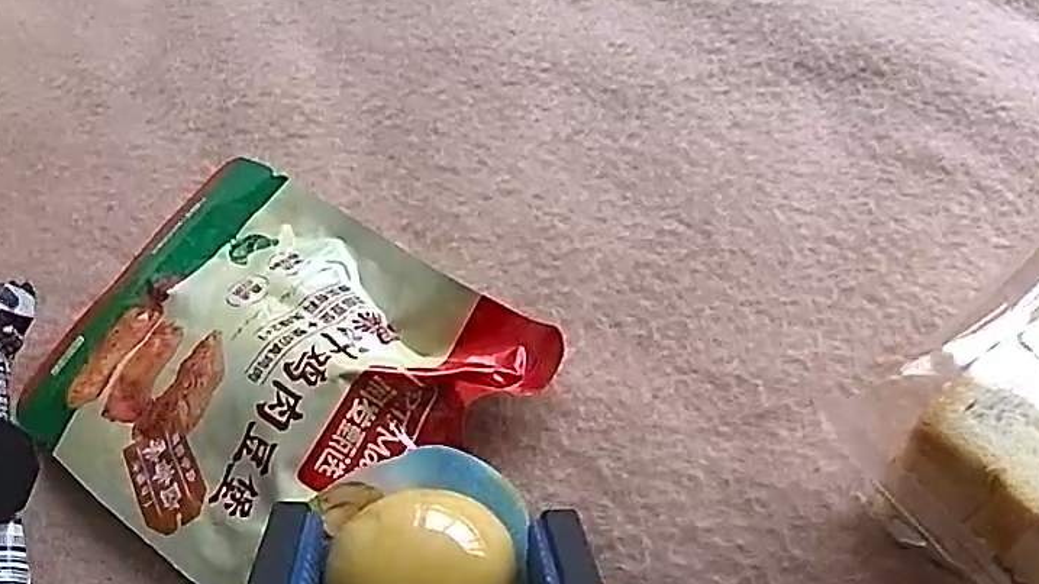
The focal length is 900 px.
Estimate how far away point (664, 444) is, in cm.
14.5
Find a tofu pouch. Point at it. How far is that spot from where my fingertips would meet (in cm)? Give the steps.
Where the fingertips would meet: at (421, 550), depth: about 12.9 cm
Tofu pouch: at (267, 348), depth: about 15.7 cm
Ahead = object depth - fingertip depth = 15.7 - 12.9 = 2.8 cm
Right of the fingertips: about -2.7 cm
Down from the fingertips: about -2.9 cm
Straight-line distance = sqrt(ahead^2 + right^2 + down^2) = sqrt(2.8^2 + (-2.7)^2 + (-2.9)^2) = 4.9 cm
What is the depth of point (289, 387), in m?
0.151
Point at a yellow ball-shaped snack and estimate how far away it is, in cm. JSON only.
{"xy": [420, 570], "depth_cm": 11.0}
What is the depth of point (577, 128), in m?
0.192
